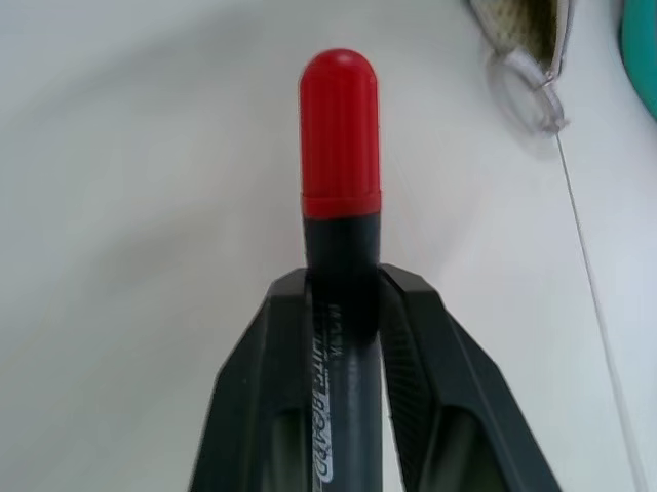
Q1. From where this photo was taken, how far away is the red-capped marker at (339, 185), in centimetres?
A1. Looks like 8.3 cm.

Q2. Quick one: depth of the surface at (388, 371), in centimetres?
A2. Somewhere near 8.0 cm.

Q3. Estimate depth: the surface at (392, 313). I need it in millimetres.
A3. Approximately 79 mm.

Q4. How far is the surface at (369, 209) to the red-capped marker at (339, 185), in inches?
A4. Just about 0.3 in.

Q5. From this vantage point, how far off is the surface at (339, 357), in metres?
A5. Estimated at 0.091 m.

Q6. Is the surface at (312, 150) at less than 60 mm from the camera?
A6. No

